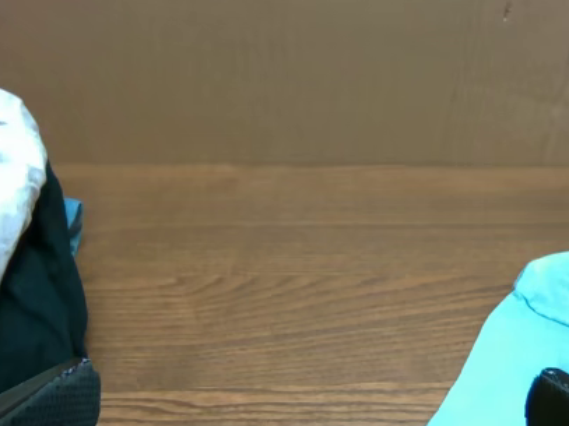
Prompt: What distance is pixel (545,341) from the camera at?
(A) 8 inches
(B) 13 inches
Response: (B)

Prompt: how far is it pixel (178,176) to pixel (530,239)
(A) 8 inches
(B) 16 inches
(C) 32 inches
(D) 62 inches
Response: (B)

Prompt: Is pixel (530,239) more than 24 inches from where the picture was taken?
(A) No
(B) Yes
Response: (A)

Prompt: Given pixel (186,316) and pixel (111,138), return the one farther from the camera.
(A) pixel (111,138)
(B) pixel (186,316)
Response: (A)

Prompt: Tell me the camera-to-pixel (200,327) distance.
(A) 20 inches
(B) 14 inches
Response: (B)

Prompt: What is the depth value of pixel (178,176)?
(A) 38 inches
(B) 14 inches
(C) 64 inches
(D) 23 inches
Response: (D)

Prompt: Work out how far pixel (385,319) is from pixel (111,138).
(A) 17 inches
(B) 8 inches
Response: (A)

